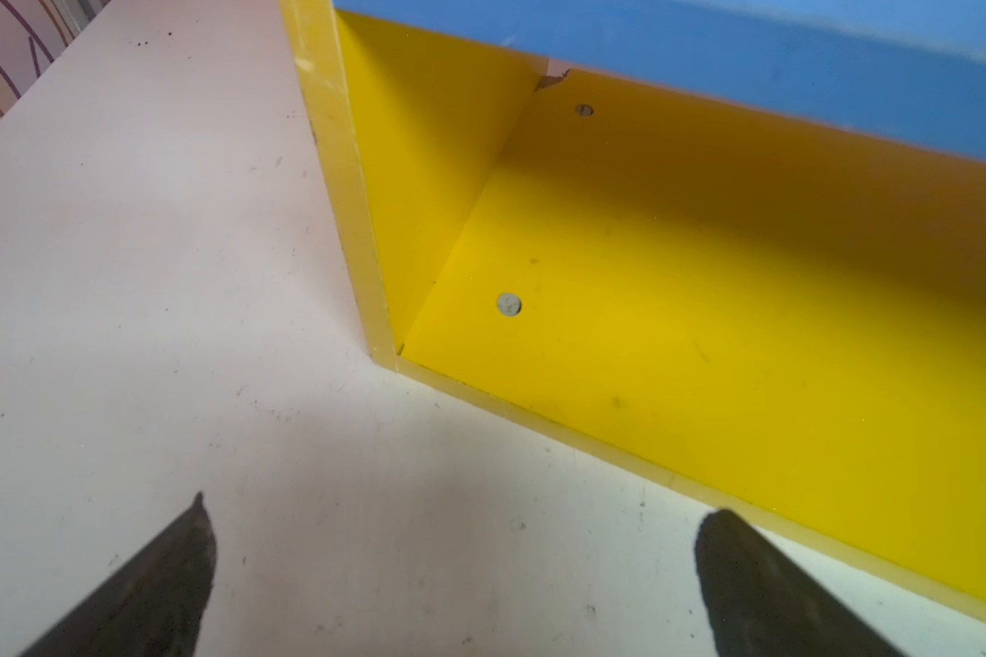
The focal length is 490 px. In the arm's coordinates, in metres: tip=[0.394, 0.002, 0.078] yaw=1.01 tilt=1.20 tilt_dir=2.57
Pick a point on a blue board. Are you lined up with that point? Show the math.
Blue board: pixel (984, 53)
Spot straight below the gripper: (448, 601)
Offset right in the image ≈ 0.058 m
Offset up in the image ≈ 0.026 m
Image right, in the arm's axes = (cos(yaw), sin(yaw)) = (cos(1.01), sin(1.01)) = (0.532, 0.847)
Image up, in the arm's axes = (-sin(yaw), cos(yaw)) = (-0.847, 0.532)
Move = offset right × image right + offset up × image up = 0.058 × (0.532, 0.847) + 0.026 × (-0.847, 0.532) = (0.009, 0.063) m
Goal = tip + move = (0.394, 0.002) + (0.009, 0.063) = (0.403, 0.065) m
Length of the move = √(0.009² + 0.063²) = 0.064 m
Lined up (within 0.02 m)? 0.064 ≥ 0.02, so no
